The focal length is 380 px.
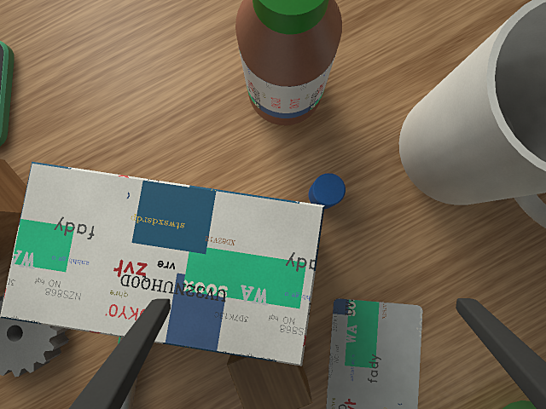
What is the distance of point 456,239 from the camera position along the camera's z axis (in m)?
0.232

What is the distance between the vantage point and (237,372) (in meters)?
0.194

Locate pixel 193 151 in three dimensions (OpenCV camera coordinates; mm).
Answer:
(-50, -34, 238)

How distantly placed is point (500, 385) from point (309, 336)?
11.7cm

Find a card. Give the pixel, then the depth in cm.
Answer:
[374,355], 22.6 cm

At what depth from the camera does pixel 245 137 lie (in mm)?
238

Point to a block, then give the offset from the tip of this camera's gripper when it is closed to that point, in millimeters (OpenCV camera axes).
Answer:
(269, 383), offset (-14, 61, 74)

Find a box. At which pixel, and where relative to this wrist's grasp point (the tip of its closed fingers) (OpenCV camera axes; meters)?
(165,250), offset (-0.053, -0.014, 0.023)

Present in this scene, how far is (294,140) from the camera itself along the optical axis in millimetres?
238

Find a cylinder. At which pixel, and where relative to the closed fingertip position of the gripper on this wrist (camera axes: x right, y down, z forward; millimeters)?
[327, 190], offset (17, -39, 87)

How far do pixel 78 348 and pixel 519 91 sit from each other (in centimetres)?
30.0

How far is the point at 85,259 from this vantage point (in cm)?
14.2

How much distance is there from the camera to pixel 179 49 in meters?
0.243

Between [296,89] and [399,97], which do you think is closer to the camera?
[296,89]

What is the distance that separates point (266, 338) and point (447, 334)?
14.3 cm

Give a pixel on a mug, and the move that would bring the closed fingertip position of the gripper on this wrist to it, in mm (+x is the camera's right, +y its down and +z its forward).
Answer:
(472, 127), offset (68, -63, 33)

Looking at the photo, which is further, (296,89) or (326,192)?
(326,192)

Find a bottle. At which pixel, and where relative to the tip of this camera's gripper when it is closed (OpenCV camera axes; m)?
[287, 54], offset (-0.006, -0.093, 0.037)

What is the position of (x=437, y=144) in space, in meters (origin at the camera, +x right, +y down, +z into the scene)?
(0.081, -0.030, 0.184)

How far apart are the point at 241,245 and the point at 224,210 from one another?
0.015m

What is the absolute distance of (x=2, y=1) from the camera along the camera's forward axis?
0.247 m

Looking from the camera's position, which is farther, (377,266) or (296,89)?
(377,266)

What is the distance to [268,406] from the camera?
192 millimetres
